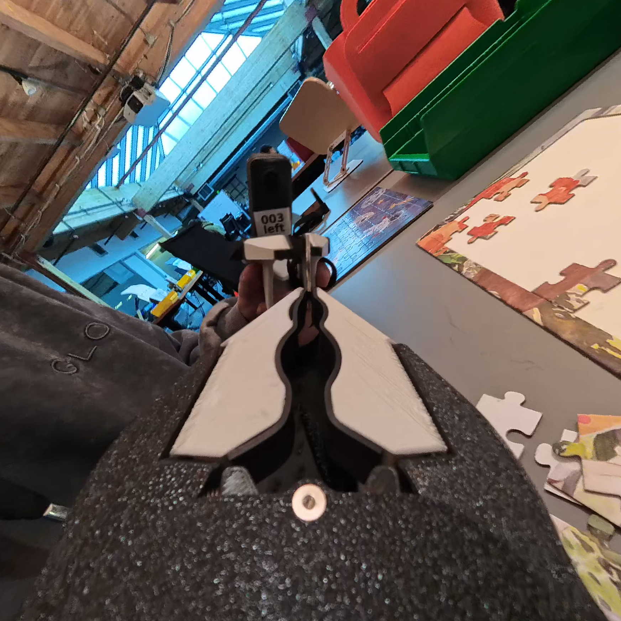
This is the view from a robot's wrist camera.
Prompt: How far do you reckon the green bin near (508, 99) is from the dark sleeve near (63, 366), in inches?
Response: I get 23.4 in.

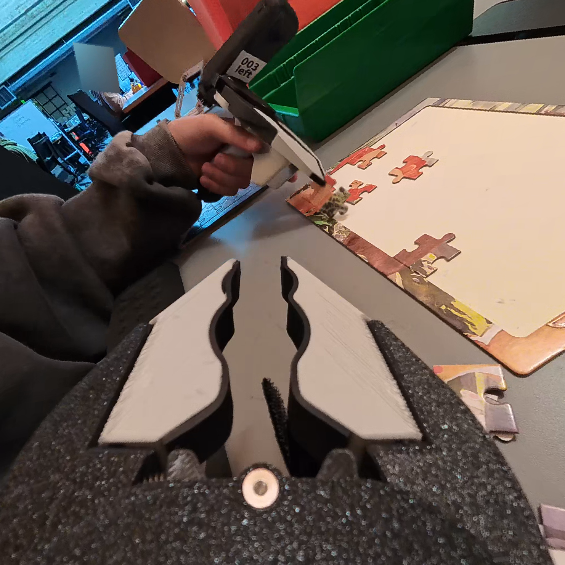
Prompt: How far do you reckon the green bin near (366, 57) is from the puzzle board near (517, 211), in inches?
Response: I get 12.4 in.

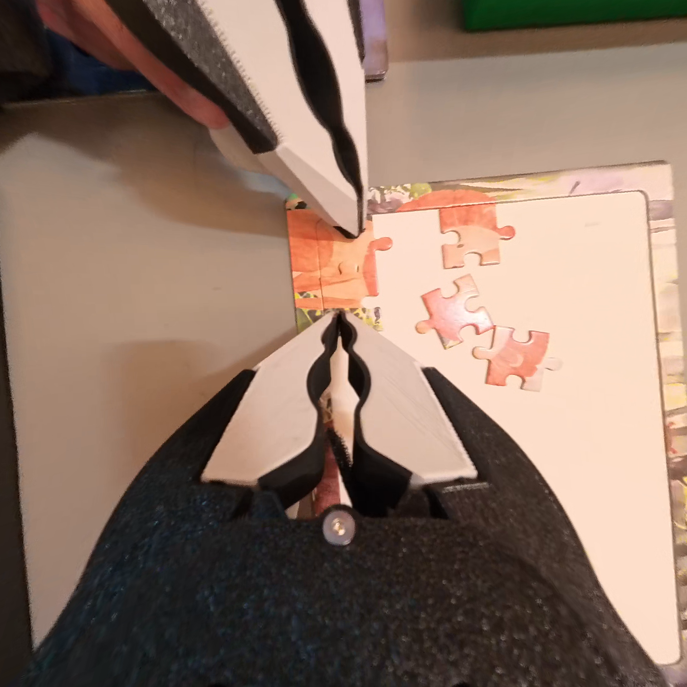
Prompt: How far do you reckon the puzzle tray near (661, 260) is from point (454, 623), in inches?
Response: I get 8.8 in.

